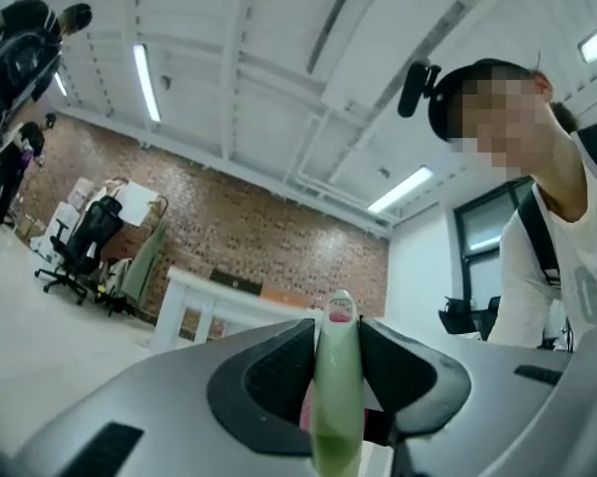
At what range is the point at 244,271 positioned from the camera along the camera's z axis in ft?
8.404

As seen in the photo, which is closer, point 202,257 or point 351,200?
point 202,257

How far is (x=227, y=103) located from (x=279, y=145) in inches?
38.28

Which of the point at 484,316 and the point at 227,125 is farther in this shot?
the point at 227,125

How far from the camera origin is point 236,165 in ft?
9.822

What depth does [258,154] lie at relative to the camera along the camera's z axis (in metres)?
2.935

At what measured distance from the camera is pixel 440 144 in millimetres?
1726

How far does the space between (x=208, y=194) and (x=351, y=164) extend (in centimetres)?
225.6

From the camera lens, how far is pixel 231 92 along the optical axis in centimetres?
189.6

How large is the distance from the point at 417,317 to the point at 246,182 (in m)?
3.411

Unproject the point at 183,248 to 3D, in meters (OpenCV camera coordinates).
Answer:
(-1.602, 0.155, 2.414)

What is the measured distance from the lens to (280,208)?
3.006 m

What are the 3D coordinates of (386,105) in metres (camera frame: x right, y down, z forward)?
(0.866, -1.377, 1.461)

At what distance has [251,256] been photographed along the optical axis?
8.700 ft

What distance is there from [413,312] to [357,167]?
2391 mm

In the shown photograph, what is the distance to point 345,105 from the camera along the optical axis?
1.496 metres

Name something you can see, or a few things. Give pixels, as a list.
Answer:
- toilet brush (336,402)
